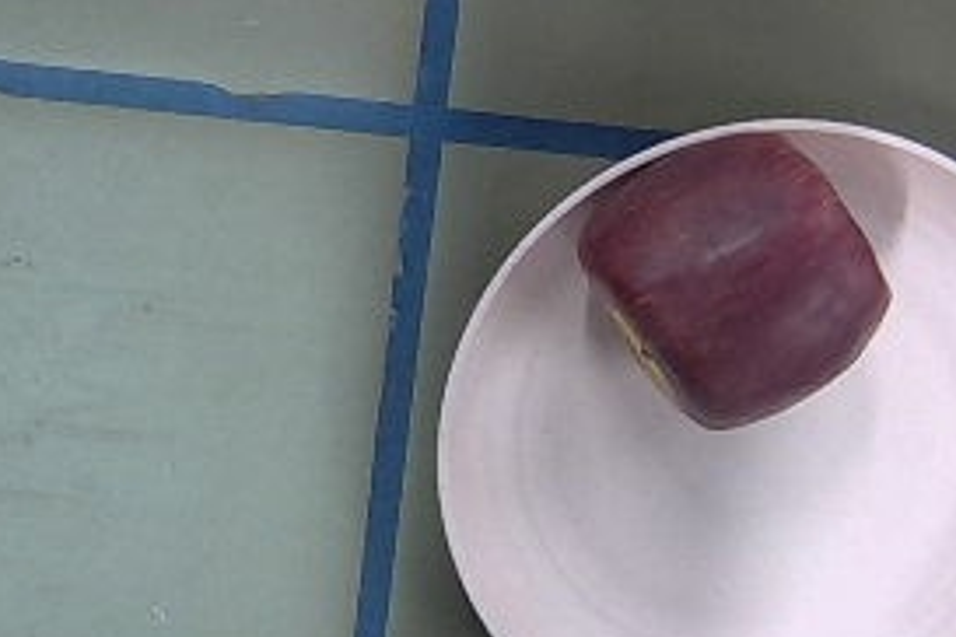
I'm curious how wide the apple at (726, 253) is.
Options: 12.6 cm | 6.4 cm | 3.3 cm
6.4 cm

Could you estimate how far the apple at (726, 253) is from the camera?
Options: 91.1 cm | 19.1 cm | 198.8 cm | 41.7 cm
41.7 cm

